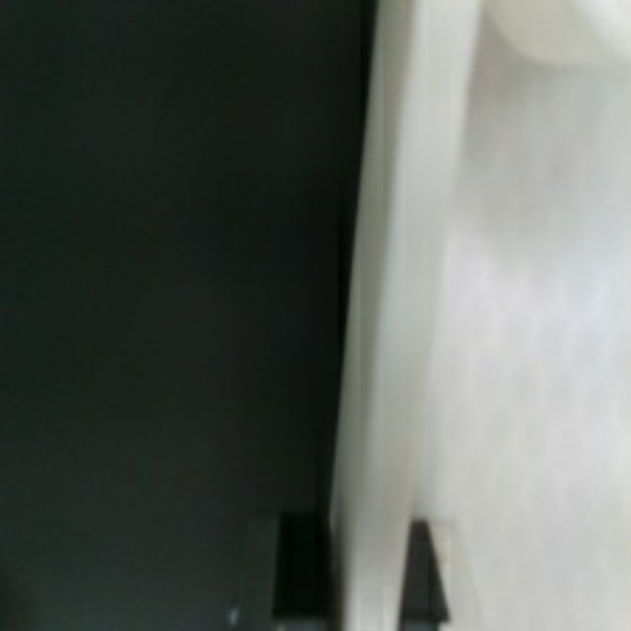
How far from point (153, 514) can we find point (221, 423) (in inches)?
0.86

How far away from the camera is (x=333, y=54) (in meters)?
0.093

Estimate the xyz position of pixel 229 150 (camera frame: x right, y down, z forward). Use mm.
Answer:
(-20, -19, 96)

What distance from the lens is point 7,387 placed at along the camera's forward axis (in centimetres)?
10.4

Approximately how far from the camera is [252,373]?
0.103 meters

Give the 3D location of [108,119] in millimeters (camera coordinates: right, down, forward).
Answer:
(-46, -23, 97)

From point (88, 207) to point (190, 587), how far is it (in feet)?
0.185

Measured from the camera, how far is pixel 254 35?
0.093 metres

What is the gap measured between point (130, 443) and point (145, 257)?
0.085 feet

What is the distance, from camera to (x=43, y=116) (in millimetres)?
97

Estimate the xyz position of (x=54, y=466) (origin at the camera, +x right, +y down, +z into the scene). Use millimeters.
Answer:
(-64, 21, 107)

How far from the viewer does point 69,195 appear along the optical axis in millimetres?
99

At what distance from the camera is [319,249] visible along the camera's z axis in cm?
9.9

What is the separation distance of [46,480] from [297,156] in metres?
0.075

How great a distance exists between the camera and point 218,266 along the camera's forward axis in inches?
3.93

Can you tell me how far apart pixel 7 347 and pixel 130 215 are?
0.114 feet

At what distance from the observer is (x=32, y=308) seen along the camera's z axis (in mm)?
102
